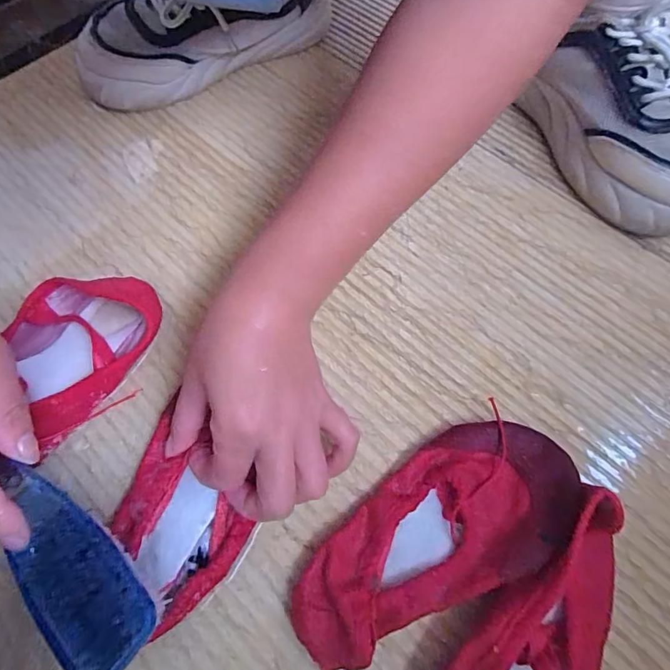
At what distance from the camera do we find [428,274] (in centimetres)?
34.6

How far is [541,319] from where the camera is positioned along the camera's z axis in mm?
341

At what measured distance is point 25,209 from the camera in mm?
340

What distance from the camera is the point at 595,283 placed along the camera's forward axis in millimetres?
357

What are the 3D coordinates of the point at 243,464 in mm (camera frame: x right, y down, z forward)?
(-47, 65, 237)

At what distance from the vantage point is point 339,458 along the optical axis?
266 millimetres

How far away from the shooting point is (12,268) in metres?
0.321

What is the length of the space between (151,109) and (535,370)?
1.246 feet

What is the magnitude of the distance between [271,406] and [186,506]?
8.9 cm

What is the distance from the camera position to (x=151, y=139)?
1.227 ft

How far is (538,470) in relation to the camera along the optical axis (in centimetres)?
28.1

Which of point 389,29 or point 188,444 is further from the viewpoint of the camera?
point 188,444

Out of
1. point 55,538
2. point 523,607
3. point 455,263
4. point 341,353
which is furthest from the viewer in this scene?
point 455,263

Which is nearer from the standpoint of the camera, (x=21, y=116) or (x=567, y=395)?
(x=567, y=395)

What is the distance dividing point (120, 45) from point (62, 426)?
1.011ft

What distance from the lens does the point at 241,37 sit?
36.5cm

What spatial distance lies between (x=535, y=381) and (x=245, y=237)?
23.1 cm

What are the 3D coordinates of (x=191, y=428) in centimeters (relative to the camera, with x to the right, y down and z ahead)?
(-8.2, 5.2, 25.7)

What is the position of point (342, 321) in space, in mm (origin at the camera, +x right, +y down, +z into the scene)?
(4, -11, 328)

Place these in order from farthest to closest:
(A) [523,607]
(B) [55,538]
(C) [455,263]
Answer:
(C) [455,263] → (A) [523,607] → (B) [55,538]

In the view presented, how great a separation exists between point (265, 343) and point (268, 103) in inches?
10.87

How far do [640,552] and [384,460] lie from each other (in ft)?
0.498

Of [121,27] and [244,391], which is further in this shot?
[121,27]
